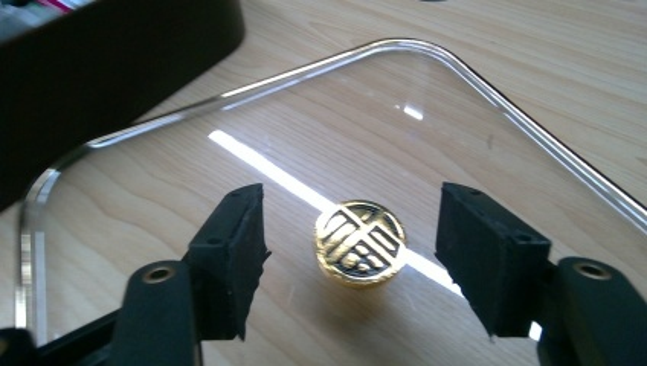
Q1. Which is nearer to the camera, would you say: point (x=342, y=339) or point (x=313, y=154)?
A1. Point (x=342, y=339)

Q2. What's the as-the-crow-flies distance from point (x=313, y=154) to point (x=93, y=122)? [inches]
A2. 4.6 inches

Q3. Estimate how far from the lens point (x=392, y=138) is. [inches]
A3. 7.2 inches

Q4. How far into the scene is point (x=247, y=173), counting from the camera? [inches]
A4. 6.7 inches

